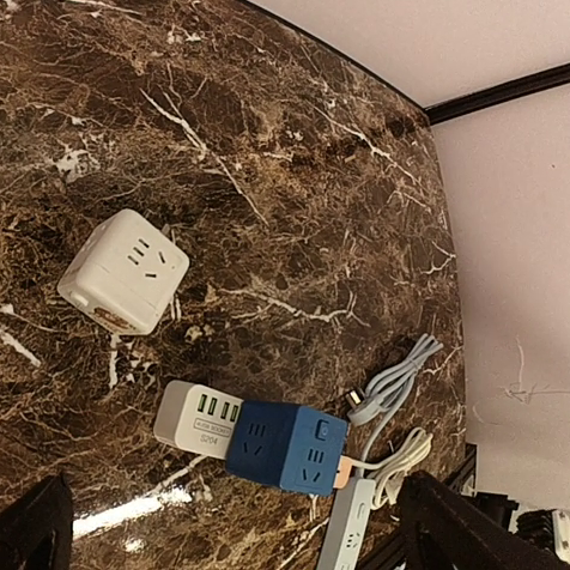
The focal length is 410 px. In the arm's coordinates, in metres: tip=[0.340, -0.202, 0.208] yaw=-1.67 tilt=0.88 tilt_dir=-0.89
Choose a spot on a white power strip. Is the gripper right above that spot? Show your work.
White power strip: pixel (352, 505)
Spot straight below the gripper: (42, 408)
Offset right in the picture ≈ 0.305 m
Offset up in the picture ≈ -0.140 m
Picture right, in the arm's axes = (cos(yaw), sin(yaw)) = (cos(-1.67), sin(-1.67)) = (-0.099, -0.995)
Picture up, in the arm's axes = (-sin(yaw), cos(yaw)) = (0.995, -0.099)
Move = offset right × picture right + offset up × picture up = 0.305 × (-0.099, -0.995) + (-0.140) × (0.995, -0.099) = (-0.169, -0.290) m
Goal = tip + move = (0.340, -0.202) + (-0.169, -0.290) = (0.171, -0.492) m
Length of the move = √((-0.169)² + (-0.290)²) = 0.336 m
Lined up (within 0.02 m)? 0.336 ≥ 0.02, so no
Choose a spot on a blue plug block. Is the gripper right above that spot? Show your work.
Blue plug block: pixel (285, 446)
Spot straight below the gripper: (42, 408)
Offset right in the picture ≈ 0.131 m
Offset up in the picture ≈ -0.026 m
Picture right, in the arm's axes = (cos(yaw), sin(yaw)) = (cos(-1.67), sin(-1.67)) = (-0.099, -0.995)
Picture up, in the arm's axes = (-sin(yaw), cos(yaw)) = (0.995, -0.099)
Move = offset right × picture right + offset up × picture up = 0.131 × (-0.099, -0.995) + (-0.026) × (0.995, -0.099) = (-0.039, -0.128) m
Goal = tip + move = (0.340, -0.202) + (-0.039, -0.128) = (0.301, -0.330) m
Length of the move = √((-0.039)² + (-0.128)²) = 0.134 m
Lined up (within 0.02 m)? 0.134 ≥ 0.02, so no
